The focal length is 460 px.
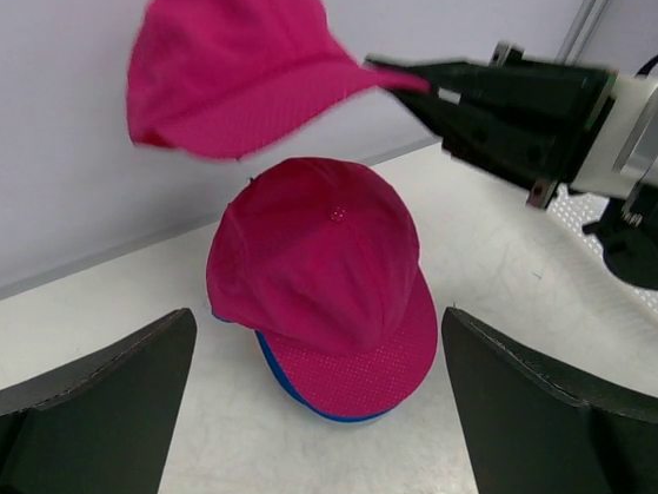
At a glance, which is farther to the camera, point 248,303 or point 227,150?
point 248,303

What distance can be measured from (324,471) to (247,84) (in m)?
0.377

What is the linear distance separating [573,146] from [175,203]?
1.709ft

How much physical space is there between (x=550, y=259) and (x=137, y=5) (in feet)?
1.939

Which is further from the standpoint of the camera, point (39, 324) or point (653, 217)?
point (39, 324)

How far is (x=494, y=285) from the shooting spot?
61.8 cm

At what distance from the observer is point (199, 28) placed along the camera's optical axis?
28.0 centimetres

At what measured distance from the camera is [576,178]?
254 millimetres

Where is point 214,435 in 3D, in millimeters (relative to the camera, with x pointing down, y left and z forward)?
(198, 120, 475)

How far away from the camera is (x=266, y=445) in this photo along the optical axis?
0.472 m

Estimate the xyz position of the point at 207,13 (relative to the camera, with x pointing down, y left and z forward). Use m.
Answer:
(-0.143, 0.075, 0.287)

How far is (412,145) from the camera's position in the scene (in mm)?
793

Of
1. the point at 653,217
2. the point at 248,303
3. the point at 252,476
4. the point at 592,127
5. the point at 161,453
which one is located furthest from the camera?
the point at 252,476

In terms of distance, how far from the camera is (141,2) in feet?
1.454

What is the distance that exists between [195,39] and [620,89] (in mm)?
233

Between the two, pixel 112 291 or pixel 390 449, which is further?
pixel 112 291

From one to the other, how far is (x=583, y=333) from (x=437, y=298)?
0.613 feet

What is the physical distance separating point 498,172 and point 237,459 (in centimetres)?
37.2

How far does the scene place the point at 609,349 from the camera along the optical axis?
569 mm

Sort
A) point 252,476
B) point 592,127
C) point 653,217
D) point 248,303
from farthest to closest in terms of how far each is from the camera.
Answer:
1. point 252,476
2. point 248,303
3. point 653,217
4. point 592,127

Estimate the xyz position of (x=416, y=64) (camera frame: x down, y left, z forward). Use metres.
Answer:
(-0.107, -0.051, 0.275)

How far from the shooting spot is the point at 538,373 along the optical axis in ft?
0.298

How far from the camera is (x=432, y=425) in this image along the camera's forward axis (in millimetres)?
497
